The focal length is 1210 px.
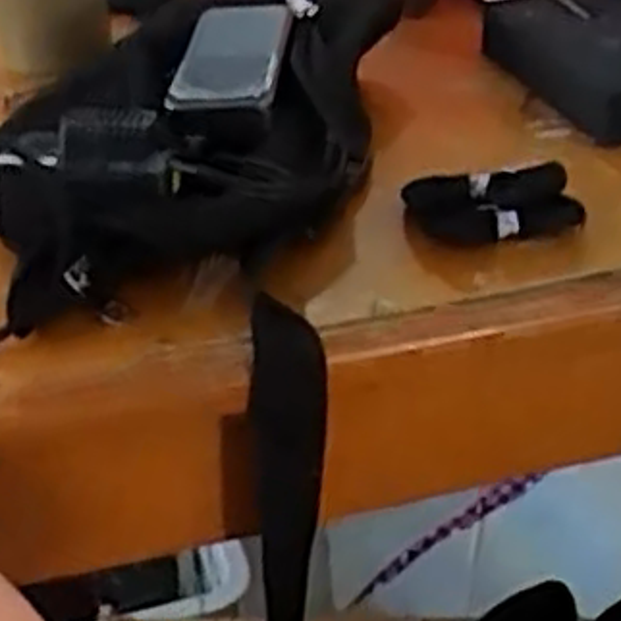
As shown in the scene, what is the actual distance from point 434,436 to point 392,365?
6.9cm

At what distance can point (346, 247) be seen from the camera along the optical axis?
52.6 cm

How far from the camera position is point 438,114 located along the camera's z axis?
0.656 metres

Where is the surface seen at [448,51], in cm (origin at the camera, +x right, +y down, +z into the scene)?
(8.1, -15.3, 70.3)

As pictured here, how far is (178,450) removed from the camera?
1.670 feet

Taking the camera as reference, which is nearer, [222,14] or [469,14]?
[222,14]

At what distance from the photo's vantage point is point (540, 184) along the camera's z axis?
54.3cm

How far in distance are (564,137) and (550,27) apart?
0.279 ft

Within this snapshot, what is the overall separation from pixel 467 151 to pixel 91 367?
240 mm

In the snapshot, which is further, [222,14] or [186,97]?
[222,14]

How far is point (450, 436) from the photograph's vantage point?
56.0cm

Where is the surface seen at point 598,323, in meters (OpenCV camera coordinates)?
(0.123, 0.005, 0.513)

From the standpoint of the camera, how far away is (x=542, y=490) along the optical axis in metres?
1.042

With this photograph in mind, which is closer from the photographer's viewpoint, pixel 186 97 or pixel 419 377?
pixel 419 377

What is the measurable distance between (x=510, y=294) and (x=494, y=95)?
0.190 metres

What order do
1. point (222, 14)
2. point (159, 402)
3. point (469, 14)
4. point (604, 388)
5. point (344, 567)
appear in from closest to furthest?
point (159, 402)
point (604, 388)
point (222, 14)
point (469, 14)
point (344, 567)

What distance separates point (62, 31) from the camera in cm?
70.6

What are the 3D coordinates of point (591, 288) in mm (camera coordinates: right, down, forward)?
(120, -9, 514)

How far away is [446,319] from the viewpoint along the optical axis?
1.667 ft

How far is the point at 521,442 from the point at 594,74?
0.675 feet

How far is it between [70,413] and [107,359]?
2.6 centimetres

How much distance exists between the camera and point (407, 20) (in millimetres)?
742

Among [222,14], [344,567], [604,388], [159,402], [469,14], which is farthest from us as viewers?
[344,567]
